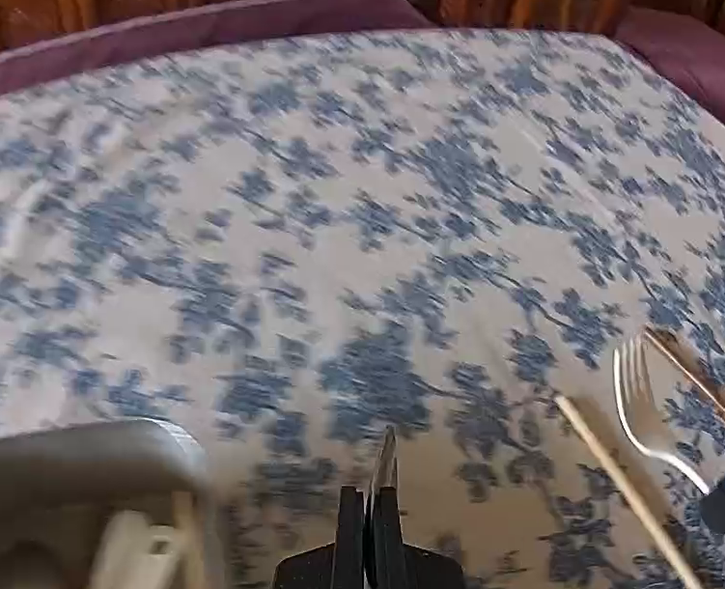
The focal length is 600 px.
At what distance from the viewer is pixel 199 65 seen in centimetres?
54.7

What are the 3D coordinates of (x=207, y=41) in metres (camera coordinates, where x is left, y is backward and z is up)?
(0.260, -0.917, 0.433)

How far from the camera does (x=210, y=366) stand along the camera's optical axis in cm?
27.6

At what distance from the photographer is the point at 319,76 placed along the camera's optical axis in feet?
1.70

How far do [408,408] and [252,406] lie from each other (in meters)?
0.07

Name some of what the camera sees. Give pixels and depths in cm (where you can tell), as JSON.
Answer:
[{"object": "metal spoon", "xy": [386, 464]}, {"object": "grey utensil box", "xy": [32, 474], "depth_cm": 19.3}]

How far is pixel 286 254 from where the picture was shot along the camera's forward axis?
0.33 meters

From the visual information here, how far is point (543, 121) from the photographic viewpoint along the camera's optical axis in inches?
18.56

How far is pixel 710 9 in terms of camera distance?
4.042 ft

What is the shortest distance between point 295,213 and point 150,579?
0.779ft

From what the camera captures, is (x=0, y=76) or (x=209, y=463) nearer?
(x=209, y=463)

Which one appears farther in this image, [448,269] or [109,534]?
[448,269]

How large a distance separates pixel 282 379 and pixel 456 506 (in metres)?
0.10

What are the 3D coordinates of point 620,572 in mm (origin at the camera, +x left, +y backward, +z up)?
(-104, -202, -108)

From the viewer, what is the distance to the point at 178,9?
1.08m

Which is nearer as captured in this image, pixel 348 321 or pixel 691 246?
pixel 348 321

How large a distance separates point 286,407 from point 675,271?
251 millimetres

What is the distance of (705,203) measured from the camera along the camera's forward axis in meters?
0.40
